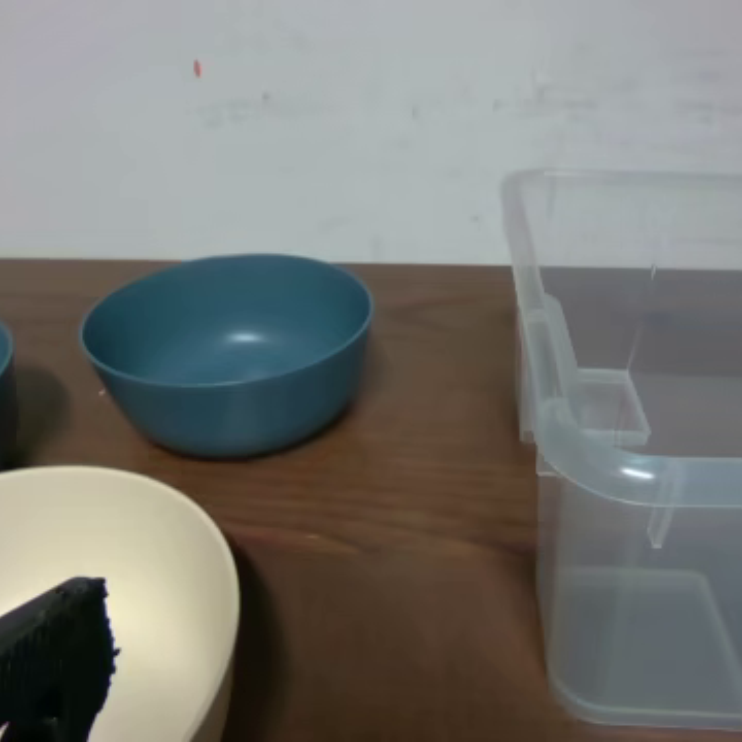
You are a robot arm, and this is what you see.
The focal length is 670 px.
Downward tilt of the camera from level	32 degrees
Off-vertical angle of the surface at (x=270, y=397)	8 degrees
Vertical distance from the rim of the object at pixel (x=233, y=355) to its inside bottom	6.1 cm
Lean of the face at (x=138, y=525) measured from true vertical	22 degrees
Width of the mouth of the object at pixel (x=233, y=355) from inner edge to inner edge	15.6 cm
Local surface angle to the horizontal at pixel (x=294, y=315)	70 degrees
